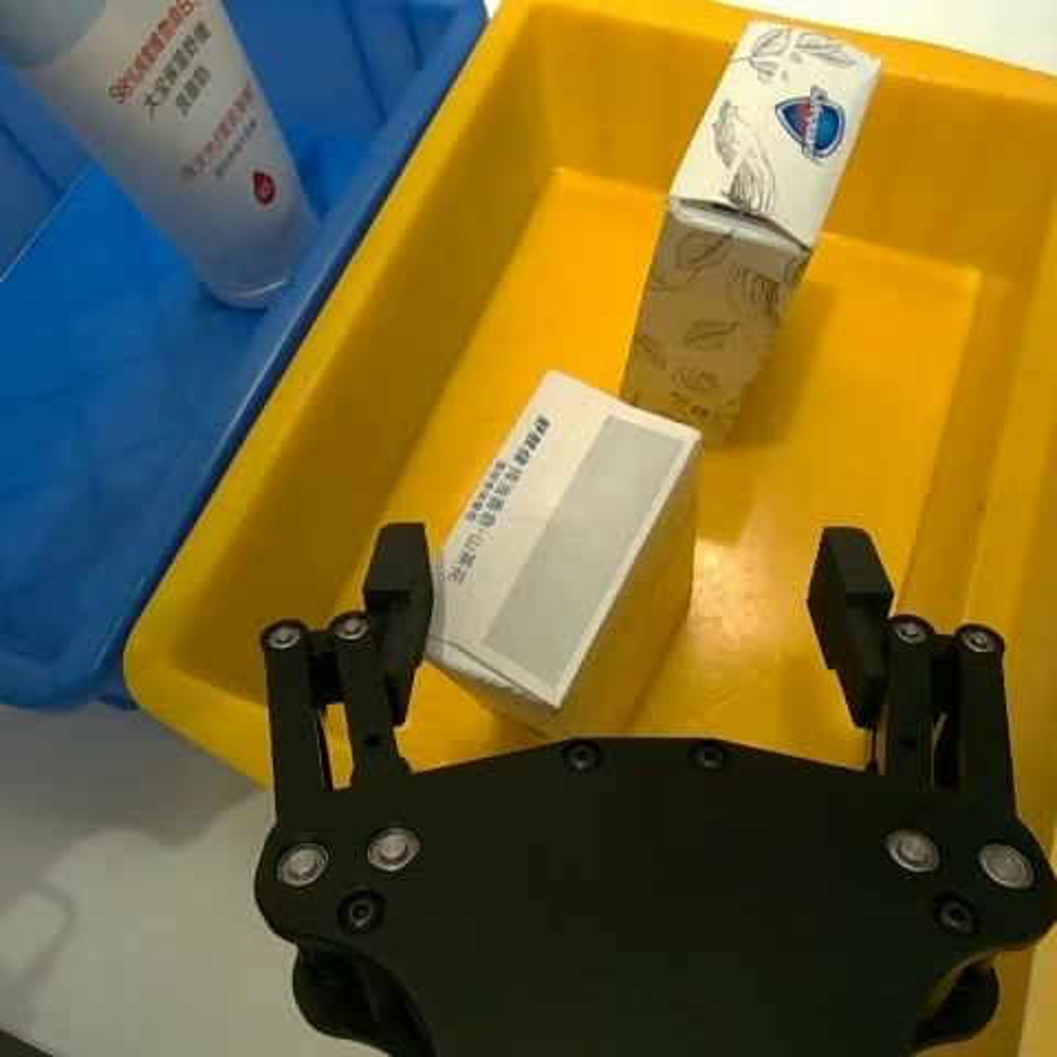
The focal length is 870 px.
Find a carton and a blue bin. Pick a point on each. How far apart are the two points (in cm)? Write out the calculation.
Carton: pixel (771, 148), depth: about 17.9 cm
Blue bin: pixel (62, 395), depth: about 30.4 cm
Difference in the image plane: about 22.4 cm
Depth difference = 30.4 - 17.9 = 12.5 cm
Straight-line distance = sqrt(difference in the image plane^2 + depth difference^2) = sqrt(22.4^2 + 12.5^2) = 25.7 cm
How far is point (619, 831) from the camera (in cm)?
11.2
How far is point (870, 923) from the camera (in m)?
0.10
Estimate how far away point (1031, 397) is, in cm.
20.7
